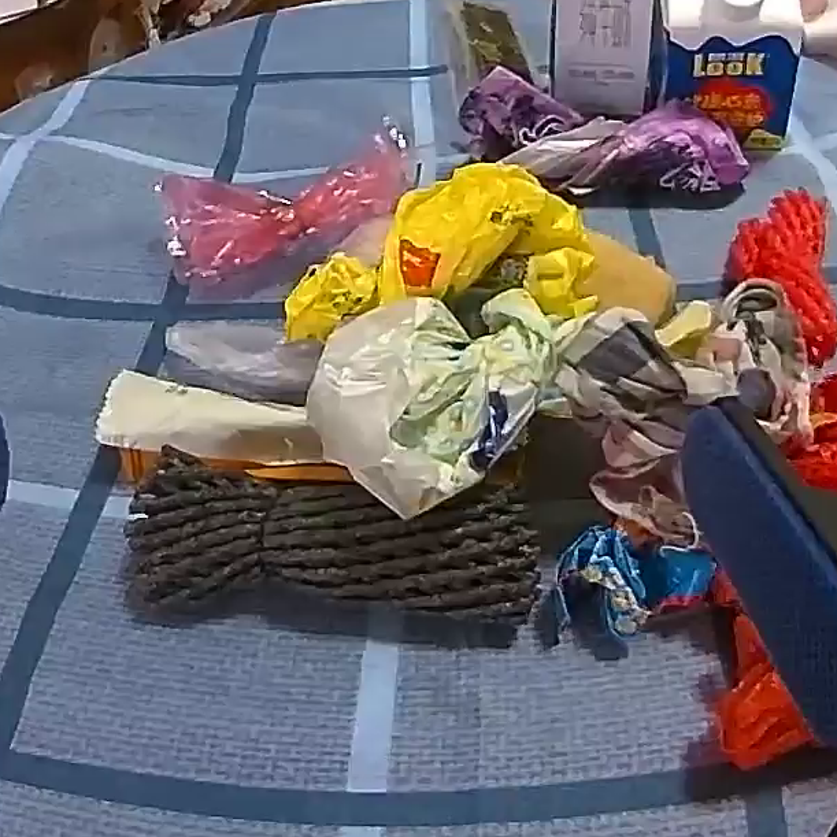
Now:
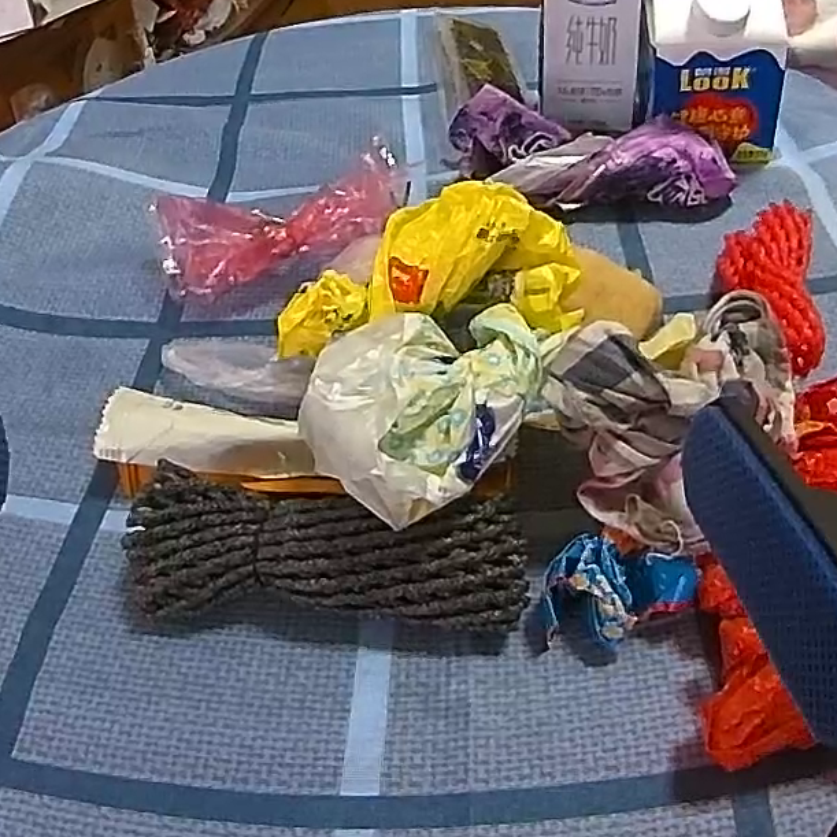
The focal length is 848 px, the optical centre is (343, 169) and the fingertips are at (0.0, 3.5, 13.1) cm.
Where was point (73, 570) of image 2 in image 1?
[74, 557]
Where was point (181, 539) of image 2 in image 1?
[185, 527]
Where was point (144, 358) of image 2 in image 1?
[148, 341]
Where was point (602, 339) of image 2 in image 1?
[618, 325]
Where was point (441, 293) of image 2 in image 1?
[453, 277]
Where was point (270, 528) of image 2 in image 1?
[277, 516]
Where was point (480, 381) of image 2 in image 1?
[493, 368]
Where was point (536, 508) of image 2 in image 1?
[548, 498]
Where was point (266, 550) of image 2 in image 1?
[272, 538]
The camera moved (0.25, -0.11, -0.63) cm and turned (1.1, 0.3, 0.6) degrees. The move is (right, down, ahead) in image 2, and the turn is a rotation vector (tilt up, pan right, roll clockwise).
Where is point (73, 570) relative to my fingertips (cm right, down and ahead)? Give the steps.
In image 1: (74, 557)
Lens distortion: too large to triangulate
Depth by eye ≈ 25.4 cm
Right of the camera ≈ -9.2 cm
Down from the camera ≈ 13.6 cm
From the fingertips = (right, down, depth) − fingertips = (-9.2, 13.6, 25.4) − (0.0, 3.5, 13.1) = (-9.2, 10.1, 12.3) cm
Would closing now pinch that exact spot? no
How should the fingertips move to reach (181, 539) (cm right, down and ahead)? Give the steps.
In image 1: (185, 527)
Lens distortion: too large to triangulate
Depth by eye ≈ 23.6 cm
Right of the camera ≈ -4.9 cm
Down from the camera ≈ 11.2 cm
From the fingertips = (right, down, depth) − fingertips = (-4.9, 11.2, 23.6) − (0.0, 3.5, 13.1) = (-4.9, 7.7, 10.5) cm
Would closing now pinch that exact spot? no
